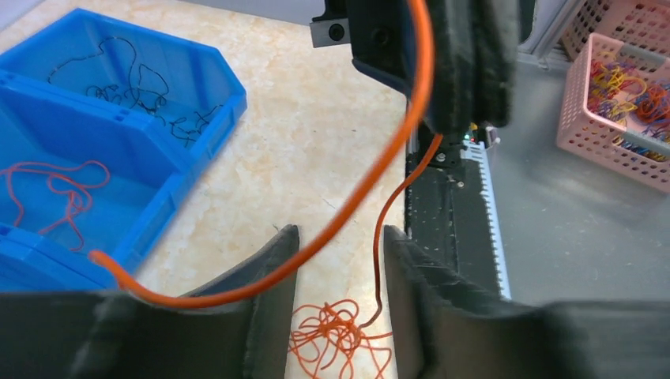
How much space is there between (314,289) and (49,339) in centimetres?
37.4

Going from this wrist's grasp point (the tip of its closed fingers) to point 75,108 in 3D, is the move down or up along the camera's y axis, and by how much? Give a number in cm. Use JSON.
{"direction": "up", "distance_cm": 10.4}

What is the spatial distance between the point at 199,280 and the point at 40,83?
10.81 inches

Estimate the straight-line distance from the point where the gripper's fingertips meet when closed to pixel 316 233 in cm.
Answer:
29.0

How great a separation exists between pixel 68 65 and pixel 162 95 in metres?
0.12

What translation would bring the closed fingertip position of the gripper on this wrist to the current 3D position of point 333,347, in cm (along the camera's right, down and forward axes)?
(-0.8, 14.8, 21.0)

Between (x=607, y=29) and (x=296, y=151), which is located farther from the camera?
(x=607, y=29)

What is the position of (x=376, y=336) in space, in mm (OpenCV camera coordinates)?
(39, 159, 368)

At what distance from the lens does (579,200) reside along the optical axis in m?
0.53

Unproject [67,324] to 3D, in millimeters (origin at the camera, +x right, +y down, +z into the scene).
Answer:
(-27, 13, 33)

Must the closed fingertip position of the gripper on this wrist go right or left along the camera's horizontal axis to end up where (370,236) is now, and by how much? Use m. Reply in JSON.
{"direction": "right", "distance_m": 0.038}

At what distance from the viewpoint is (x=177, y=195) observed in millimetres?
392

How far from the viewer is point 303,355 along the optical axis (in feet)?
1.15

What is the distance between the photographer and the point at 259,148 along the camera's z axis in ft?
1.65

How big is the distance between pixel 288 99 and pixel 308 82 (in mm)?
59

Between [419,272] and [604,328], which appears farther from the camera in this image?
[419,272]

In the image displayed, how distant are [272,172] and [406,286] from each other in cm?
41.1

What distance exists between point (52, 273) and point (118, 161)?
173 millimetres

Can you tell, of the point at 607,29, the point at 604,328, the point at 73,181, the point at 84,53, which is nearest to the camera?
the point at 604,328

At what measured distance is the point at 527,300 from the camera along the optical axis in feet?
1.37

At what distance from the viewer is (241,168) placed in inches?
18.79

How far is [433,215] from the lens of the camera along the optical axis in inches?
18.62

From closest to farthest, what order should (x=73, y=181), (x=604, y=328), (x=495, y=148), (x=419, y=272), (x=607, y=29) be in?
(x=604, y=328)
(x=419, y=272)
(x=73, y=181)
(x=495, y=148)
(x=607, y=29)

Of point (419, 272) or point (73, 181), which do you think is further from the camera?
point (73, 181)

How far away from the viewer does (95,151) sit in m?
0.41

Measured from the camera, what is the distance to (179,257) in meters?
0.39

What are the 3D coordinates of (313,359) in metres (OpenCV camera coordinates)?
(-0.028, 0.175, 0.350)
